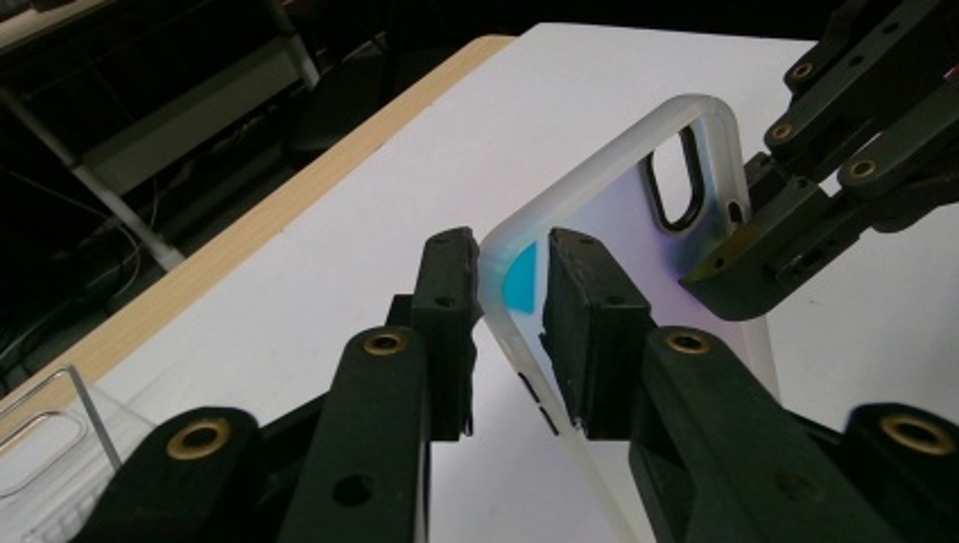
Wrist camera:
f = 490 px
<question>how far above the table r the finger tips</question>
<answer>6.4 inches</answer>
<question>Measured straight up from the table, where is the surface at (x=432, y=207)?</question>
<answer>0.0 inches</answer>
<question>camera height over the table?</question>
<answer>9.7 inches</answer>
